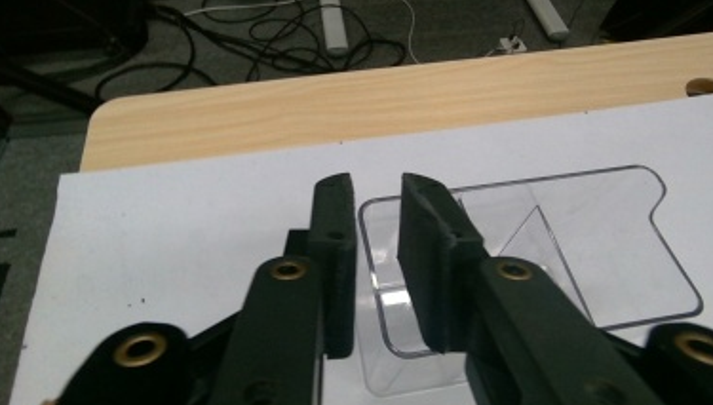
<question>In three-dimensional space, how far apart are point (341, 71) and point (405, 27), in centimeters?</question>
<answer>Roughly 30.6 centimeters.</answer>
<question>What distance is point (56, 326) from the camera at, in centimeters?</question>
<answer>The depth is 23.0 centimeters.</answer>
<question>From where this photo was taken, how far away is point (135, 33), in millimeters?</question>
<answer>1224 millimeters, roughly.</answer>
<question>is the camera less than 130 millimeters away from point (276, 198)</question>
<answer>No</answer>
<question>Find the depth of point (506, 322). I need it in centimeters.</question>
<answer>Around 6.5 centimeters.</answer>
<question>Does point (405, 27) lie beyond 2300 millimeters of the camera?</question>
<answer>No</answer>
